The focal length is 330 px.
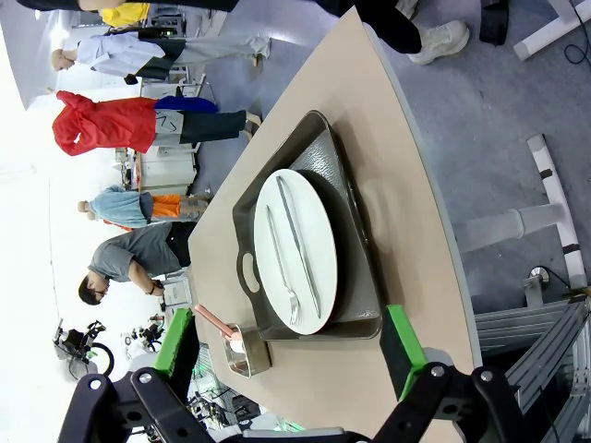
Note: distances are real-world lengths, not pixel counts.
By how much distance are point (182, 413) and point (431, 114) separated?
1.38 metres

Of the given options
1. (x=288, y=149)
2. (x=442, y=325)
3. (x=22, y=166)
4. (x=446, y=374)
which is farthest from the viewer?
(x=22, y=166)

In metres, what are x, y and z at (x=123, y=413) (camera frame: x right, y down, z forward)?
(-0.054, 0.058, 0.084)

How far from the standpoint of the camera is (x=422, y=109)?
1253mm

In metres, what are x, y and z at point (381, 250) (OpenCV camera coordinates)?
(0.098, 0.026, 0.374)

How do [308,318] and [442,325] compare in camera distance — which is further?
[308,318]

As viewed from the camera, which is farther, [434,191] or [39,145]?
[39,145]

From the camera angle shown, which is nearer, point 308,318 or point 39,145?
point 308,318

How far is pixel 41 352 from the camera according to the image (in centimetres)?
299.8

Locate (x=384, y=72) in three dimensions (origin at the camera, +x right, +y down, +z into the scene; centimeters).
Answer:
(9.8, -17.2, 33.4)

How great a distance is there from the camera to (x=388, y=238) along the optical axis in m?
0.36

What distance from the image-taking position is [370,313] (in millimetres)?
391

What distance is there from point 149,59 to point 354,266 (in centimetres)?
194.7

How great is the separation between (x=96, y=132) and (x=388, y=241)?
2130 millimetres

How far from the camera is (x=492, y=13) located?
849 millimetres

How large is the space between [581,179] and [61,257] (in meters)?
4.68

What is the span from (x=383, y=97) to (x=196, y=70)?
4119mm

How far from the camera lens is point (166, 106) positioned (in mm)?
2120

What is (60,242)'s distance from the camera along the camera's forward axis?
347.3 centimetres

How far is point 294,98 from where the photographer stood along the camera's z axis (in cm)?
50.2

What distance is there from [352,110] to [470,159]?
915 mm

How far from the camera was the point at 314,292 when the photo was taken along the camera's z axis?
48.2 cm

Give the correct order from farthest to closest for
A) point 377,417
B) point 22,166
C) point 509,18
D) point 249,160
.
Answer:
point 22,166, point 509,18, point 249,160, point 377,417
